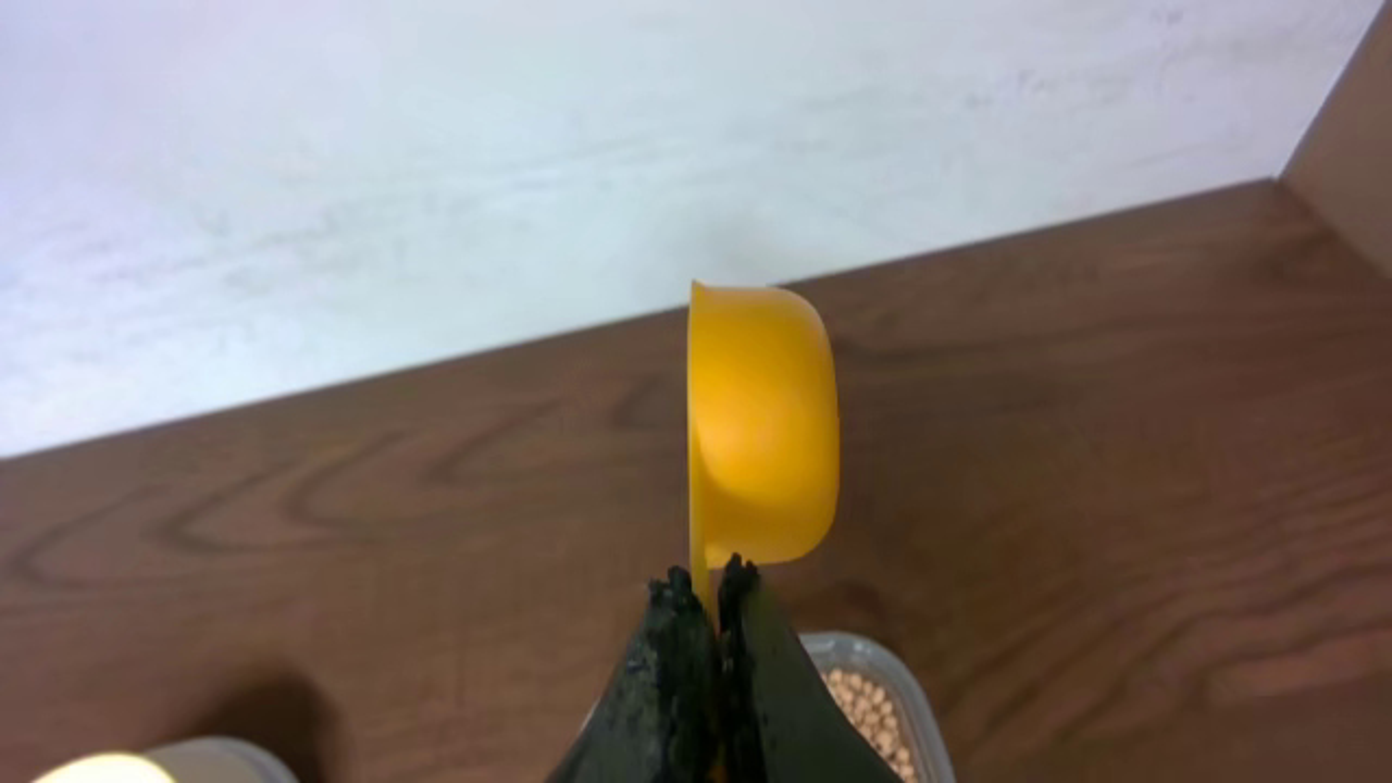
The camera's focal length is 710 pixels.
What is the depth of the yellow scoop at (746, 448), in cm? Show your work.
Actual size ≈ 2.3 cm
Endpoints: (690, 448), (838, 448)
Size in the image = 838 − 690 = 148 px
Depth = focal length × actual size / size in the image = 710 × 2.3 / 148 = 11.0 cm
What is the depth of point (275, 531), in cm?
48.7
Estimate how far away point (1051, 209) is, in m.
0.562
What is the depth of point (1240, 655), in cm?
37.2
